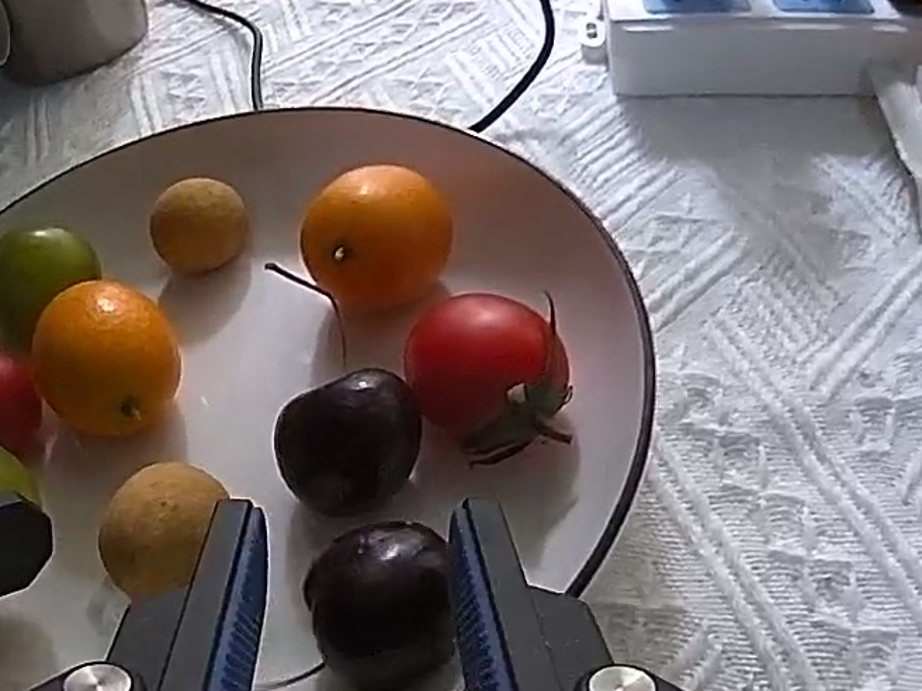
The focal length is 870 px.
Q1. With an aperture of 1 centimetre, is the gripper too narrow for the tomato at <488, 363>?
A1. Yes.

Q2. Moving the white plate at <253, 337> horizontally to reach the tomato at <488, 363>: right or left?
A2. right

